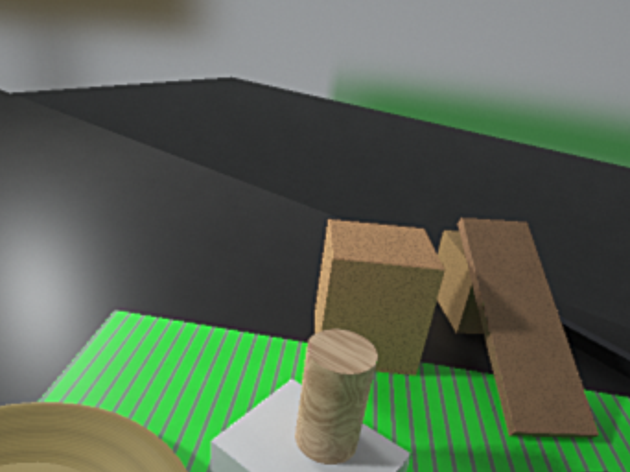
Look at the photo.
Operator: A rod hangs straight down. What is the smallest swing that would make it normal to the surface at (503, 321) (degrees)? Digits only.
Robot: 28
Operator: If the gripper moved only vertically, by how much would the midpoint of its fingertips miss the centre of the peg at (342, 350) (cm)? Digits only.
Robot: 12.0
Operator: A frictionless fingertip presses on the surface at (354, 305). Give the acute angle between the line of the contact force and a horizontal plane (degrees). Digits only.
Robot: 0
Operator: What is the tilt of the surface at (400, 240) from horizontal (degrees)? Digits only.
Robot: 0
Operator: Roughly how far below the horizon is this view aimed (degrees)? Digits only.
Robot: 25
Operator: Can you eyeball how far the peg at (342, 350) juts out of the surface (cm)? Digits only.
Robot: 5.8
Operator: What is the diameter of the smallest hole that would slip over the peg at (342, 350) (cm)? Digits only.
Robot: 3.3
